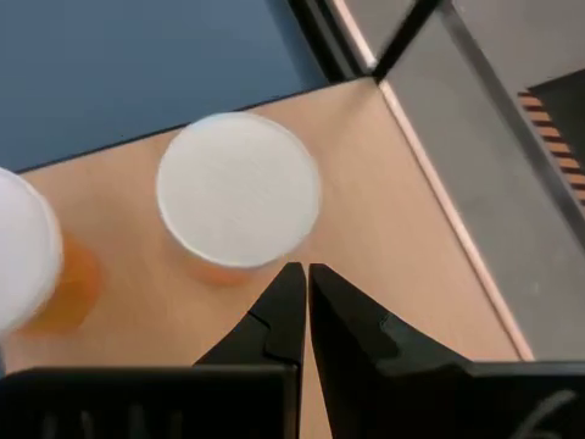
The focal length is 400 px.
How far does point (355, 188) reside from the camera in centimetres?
18.9

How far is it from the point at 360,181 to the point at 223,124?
96 millimetres

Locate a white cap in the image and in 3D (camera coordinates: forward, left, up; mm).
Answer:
(278,249), at (105, 4, -8)

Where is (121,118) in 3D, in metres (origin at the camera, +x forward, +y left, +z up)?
(0.217, 0.095, 0.056)

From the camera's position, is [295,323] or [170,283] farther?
[170,283]

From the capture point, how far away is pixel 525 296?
1.193m

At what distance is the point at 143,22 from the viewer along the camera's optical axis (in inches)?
9.32

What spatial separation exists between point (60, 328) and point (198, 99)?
0.478ft

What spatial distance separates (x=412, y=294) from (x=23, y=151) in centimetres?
20.6

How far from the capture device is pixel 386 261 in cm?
18.2

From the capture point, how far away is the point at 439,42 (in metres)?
1.413

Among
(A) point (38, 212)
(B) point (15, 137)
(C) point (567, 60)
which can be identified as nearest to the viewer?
(A) point (38, 212)

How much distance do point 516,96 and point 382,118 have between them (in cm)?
146.4

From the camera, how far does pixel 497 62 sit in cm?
144.3

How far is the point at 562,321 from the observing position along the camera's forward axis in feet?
3.918

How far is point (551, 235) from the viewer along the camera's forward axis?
4.177 ft

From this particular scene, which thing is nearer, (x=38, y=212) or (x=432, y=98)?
(x=38, y=212)

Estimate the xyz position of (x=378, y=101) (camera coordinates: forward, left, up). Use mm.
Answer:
(207, -44, 61)
